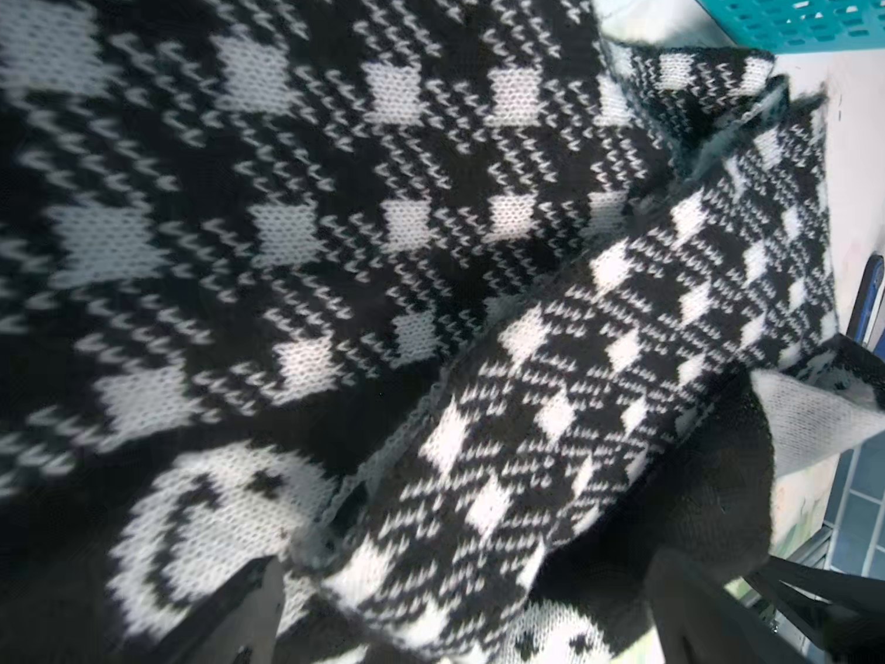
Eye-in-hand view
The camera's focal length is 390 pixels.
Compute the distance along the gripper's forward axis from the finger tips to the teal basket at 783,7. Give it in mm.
174 mm
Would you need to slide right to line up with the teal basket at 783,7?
yes
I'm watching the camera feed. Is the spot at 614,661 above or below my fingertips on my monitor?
below
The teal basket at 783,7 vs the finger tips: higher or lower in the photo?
higher
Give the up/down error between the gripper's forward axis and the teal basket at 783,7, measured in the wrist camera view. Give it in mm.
135 mm up
